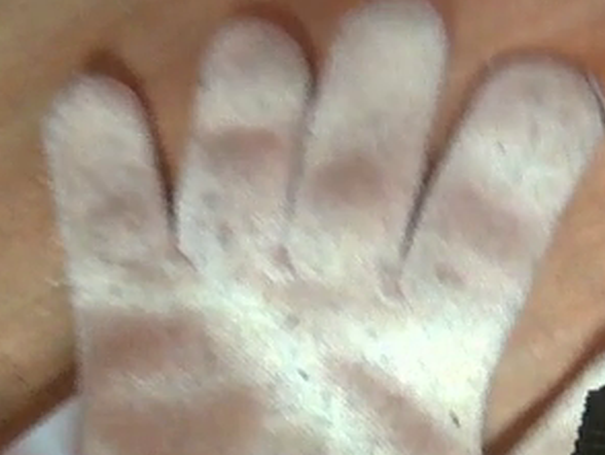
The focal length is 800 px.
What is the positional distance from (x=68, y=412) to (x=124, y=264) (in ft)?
0.129

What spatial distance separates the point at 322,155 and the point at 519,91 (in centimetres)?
5.0

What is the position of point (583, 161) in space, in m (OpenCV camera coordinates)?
(0.067, -0.016, 0.194)

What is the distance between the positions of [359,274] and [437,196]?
0.026 m

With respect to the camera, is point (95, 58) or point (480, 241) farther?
point (95, 58)

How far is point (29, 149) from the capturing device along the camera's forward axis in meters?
0.216

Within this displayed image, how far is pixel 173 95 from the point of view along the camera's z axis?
210 millimetres

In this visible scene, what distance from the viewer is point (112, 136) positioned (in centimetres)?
20.3

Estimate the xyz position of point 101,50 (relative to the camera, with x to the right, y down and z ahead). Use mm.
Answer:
(-55, -48, 212)

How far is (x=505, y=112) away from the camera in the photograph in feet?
0.632

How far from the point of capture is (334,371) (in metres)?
0.197

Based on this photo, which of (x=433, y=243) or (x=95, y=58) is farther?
(x=95, y=58)

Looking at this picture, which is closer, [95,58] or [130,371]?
[130,371]

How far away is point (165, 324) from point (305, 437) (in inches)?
1.69

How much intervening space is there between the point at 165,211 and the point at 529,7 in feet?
0.343

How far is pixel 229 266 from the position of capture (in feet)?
0.637

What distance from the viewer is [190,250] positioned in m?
0.197

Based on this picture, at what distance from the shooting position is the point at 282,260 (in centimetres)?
19.4

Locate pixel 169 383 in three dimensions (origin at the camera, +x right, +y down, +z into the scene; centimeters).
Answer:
(-3.1, 3.6, 19.0)

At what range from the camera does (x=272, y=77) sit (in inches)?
7.72

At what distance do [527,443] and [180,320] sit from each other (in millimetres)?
87
